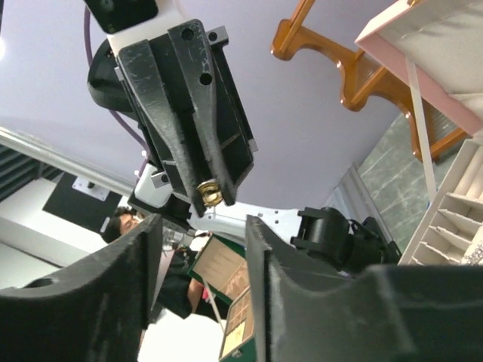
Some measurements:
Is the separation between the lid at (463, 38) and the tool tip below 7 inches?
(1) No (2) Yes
1
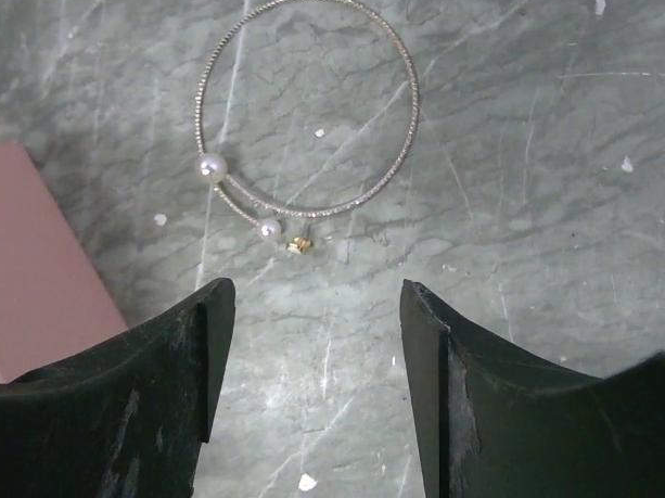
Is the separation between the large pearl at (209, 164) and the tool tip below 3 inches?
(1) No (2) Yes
1
